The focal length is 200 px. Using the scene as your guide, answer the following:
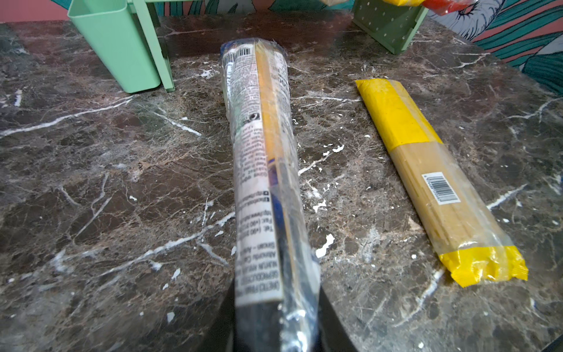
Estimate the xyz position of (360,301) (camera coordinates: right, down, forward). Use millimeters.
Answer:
(79, 115, 185)

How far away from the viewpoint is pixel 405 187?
0.828 feet

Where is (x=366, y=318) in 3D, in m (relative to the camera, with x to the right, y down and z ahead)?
(0.081, 0.125, 0.178)

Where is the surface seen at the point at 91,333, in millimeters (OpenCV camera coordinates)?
(-147, 122, 158)

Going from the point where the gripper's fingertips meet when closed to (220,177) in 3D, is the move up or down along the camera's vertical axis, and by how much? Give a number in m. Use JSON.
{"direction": "up", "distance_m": 0.043}

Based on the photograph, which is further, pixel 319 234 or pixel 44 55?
pixel 44 55

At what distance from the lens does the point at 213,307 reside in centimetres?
17.3

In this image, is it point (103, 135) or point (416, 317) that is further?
point (103, 135)

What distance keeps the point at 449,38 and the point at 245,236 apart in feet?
2.52

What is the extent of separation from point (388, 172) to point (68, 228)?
0.37 meters

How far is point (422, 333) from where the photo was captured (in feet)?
0.58

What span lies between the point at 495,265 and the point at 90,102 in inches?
21.07

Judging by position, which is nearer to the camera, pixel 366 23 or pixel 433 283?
pixel 433 283

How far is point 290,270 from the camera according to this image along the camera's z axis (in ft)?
0.21

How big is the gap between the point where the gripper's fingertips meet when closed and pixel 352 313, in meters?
0.13

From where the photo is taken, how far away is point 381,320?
0.584 ft

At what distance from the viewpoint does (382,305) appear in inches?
7.26

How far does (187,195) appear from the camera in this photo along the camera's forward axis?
228mm

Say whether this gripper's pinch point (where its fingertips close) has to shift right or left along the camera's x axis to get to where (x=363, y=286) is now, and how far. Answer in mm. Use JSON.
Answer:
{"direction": "right", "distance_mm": 85}

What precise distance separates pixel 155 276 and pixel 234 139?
15.8cm

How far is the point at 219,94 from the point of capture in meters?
0.33

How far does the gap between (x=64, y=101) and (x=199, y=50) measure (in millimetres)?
231

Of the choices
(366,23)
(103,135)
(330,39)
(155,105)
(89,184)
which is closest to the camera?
(89,184)

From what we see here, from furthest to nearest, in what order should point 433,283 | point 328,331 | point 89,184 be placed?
point 89,184 > point 433,283 > point 328,331

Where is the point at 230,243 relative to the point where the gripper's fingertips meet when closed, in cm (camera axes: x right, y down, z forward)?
(-4.6, 1.9, 10.9)

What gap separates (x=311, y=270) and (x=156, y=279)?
0.581ft

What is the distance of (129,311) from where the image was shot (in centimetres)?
16.7
